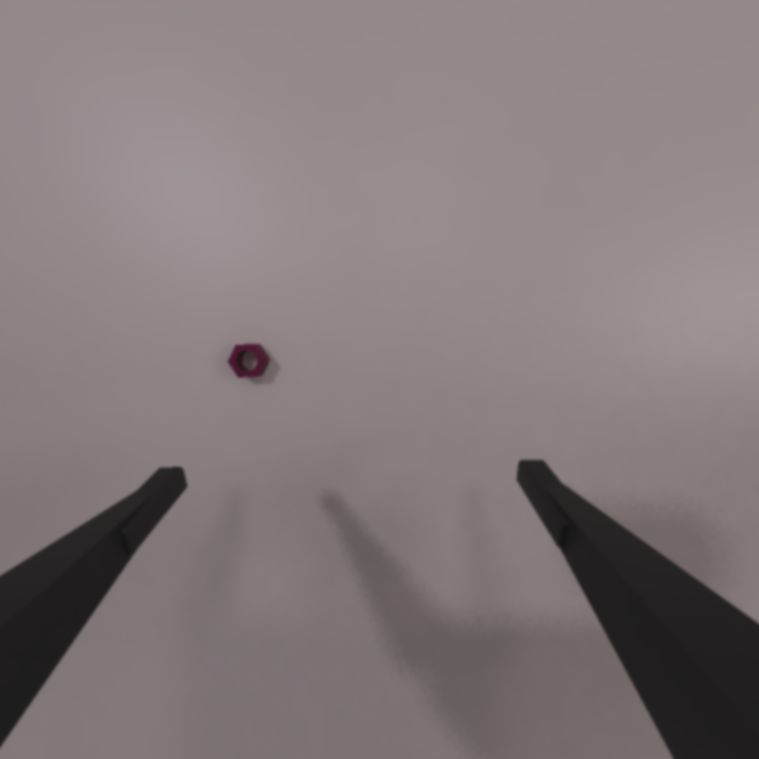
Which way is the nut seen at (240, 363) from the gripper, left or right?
Left.

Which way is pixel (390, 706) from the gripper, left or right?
Right.

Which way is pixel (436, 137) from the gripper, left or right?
Right.

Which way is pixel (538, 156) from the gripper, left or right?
Right.

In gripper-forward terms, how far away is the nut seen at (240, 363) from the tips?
Approx. 7.0 cm.

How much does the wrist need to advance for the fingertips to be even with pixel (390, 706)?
Approx. 2.3 cm.

